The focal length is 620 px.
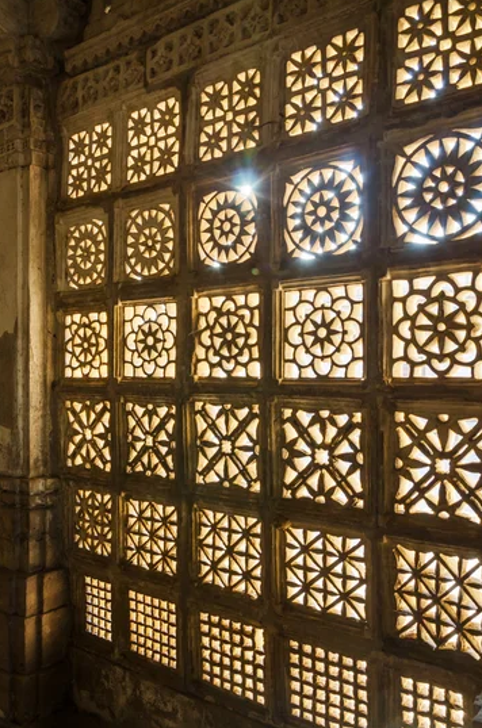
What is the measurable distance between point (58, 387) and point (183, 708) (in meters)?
1.79

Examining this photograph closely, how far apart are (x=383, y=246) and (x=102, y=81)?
74.7 inches

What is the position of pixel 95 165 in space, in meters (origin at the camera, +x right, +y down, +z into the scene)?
(-0.78, -1.06, 3.37)

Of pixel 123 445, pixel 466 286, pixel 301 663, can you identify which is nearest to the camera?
pixel 466 286

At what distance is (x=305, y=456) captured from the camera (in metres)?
2.61

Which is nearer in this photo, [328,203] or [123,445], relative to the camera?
[328,203]

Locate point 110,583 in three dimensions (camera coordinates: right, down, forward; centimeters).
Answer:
(-70, 119, 334)

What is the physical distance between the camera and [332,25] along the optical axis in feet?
8.44

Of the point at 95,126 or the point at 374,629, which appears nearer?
the point at 374,629

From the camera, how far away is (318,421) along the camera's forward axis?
101 inches

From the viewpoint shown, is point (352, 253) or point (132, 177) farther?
point (132, 177)

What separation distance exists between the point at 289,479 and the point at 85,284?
5.17ft

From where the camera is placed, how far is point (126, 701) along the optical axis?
3235mm

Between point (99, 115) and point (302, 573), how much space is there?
2.54 metres

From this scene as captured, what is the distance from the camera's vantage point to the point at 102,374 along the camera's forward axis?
10.9 ft

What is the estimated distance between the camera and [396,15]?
2431 mm

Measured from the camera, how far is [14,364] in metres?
3.48

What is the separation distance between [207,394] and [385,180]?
3.93ft

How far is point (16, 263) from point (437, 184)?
89.8 inches

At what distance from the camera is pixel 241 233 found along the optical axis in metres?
2.81

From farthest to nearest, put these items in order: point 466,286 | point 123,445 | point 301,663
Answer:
point 123,445
point 301,663
point 466,286

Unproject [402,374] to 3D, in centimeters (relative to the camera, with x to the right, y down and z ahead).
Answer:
(63, 4, 242)

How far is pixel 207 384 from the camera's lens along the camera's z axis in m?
2.89
